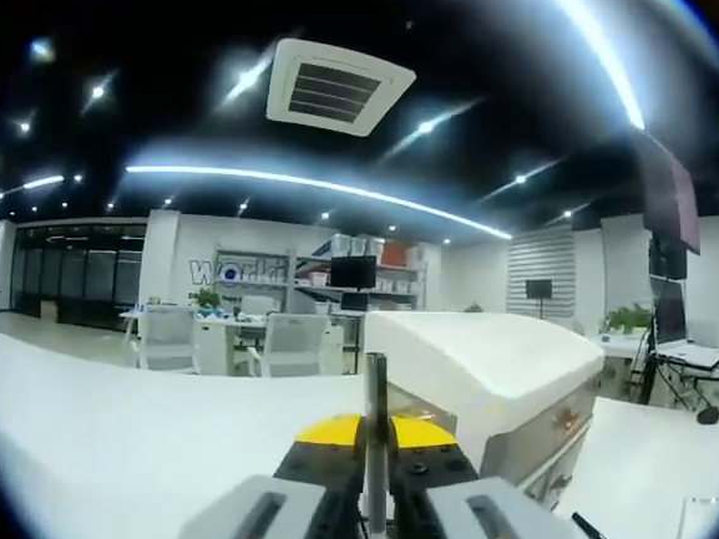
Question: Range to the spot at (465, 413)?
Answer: It's about 0.12 metres away.

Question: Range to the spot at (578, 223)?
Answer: It's about 3.52 metres away.

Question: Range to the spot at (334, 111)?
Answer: It's about 1.83 metres away.

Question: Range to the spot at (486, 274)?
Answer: It's about 5.07 metres away.

